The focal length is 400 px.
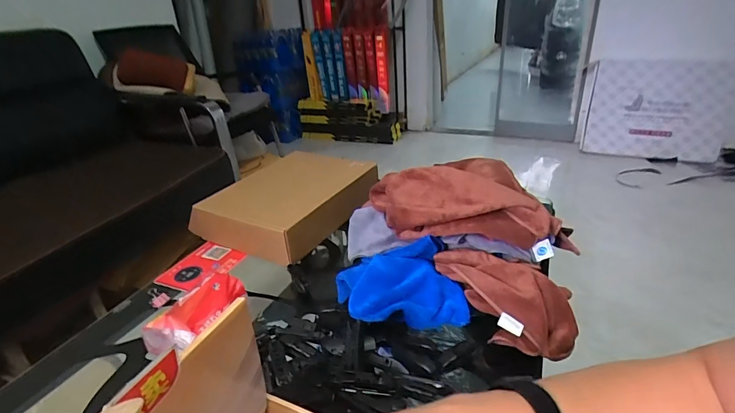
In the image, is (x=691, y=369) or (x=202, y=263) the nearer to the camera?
(x=691, y=369)

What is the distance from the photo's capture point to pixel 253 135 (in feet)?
7.241

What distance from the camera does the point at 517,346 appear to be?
21.52 inches

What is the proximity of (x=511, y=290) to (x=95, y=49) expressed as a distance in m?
2.347

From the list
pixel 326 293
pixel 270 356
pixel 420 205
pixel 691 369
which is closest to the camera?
pixel 691 369

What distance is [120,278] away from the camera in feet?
4.478

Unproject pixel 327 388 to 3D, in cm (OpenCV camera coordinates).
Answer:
(-5.0, 22.6, 49.5)

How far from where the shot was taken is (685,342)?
3.766ft

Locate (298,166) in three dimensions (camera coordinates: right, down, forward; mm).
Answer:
(-187, -110, 1085)

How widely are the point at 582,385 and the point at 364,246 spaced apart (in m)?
0.441

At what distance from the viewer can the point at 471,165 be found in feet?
2.516

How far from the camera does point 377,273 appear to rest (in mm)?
600

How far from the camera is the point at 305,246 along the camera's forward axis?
32.78 inches

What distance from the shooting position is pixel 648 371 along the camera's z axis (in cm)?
31.7

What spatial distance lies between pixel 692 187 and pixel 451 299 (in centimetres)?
229.1

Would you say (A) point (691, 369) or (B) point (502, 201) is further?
(B) point (502, 201)

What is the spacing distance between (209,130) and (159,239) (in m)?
0.697

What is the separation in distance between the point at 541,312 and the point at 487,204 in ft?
0.546

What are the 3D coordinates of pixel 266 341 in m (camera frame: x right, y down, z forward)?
(-0.151, 0.200, 0.590)

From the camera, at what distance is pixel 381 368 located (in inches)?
21.02

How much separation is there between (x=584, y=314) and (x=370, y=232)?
934 millimetres

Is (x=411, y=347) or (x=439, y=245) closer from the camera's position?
(x=411, y=347)

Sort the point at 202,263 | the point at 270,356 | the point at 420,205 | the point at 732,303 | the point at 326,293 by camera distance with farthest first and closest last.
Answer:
the point at 732,303 → the point at 202,263 → the point at 326,293 → the point at 420,205 → the point at 270,356
